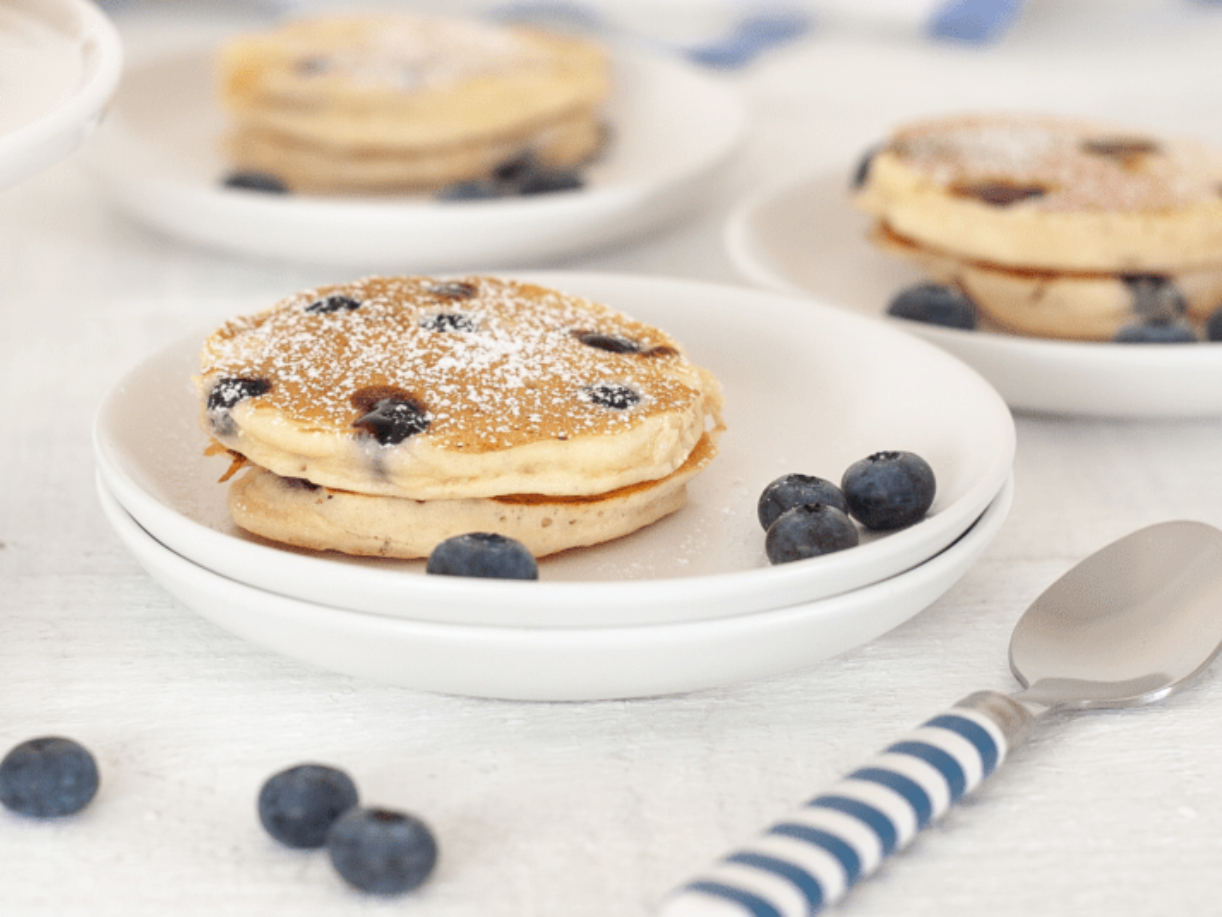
Check whether the distance from the camera to the blueberry pancake at column 453, row 417 exceeds 61 centimeters.

nope

dist the spoon at column 952, row 753 to the blueberry pancake at column 453, row 417? Report lengths in cm. No need to be exact.

9 centimeters

Please determine how far apart pixel column 319, row 695 and the white plate at column 670, row 563 are. Report lengths in cm. No need to be exact.

6 centimeters

How much more depth does pixel column 1073, row 221 have than pixel column 319, row 695? Report lengths in cm. No need to be exact.

10 centimeters

Would the white plate at column 670, row 563 be more than 30 centimeters from the camera in this shot?

yep

How far is the spoon at column 952, row 753 from me, looking through this camera? Report lengths in cm. No need to be exact.

36 centimeters

Kindly provide the distance between pixel column 900, row 585 and pixel column 113, row 252. Report lengths in cm. No need to be exact.

27 centimeters

Given 60 centimeters, is pixel column 900, row 585 nearer the camera than that?

yep

